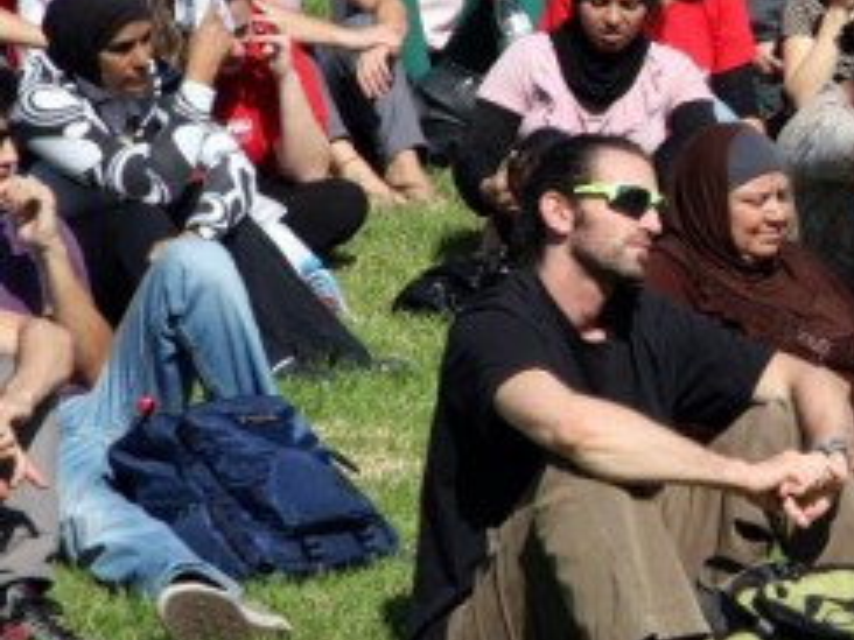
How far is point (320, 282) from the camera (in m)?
15.038
